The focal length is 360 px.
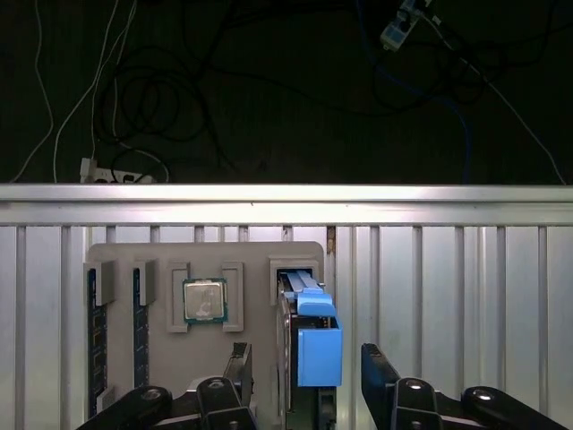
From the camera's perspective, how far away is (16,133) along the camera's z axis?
45.60 inches

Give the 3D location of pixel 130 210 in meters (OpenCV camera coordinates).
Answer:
(-0.141, -0.008, 0.319)

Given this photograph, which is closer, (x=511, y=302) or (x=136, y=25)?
(x=511, y=302)

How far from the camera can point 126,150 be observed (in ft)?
3.79

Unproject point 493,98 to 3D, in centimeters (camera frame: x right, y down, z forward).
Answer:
(70.1, -41.1, 118.5)

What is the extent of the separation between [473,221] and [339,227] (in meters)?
0.12

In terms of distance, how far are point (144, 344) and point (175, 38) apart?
1.14 m

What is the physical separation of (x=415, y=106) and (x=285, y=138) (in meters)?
0.45

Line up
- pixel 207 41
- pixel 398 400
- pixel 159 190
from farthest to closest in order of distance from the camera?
pixel 207 41 → pixel 159 190 → pixel 398 400

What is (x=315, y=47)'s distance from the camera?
3.818 ft

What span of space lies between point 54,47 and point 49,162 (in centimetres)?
38.6

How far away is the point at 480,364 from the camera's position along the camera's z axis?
1.070 ft

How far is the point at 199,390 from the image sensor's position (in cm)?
10.3

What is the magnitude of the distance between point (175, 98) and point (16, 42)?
0.56 meters

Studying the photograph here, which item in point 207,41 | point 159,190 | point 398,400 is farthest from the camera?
point 207,41

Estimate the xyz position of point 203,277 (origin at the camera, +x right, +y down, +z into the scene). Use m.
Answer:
(-0.072, 0.050, 0.308)

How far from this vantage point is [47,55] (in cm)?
116.3

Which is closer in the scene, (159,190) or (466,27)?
(159,190)

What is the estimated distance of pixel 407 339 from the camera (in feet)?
1.06

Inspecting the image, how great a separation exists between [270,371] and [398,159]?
1.01m

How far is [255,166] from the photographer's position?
1160mm

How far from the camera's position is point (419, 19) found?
1171 millimetres

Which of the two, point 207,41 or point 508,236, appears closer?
point 508,236
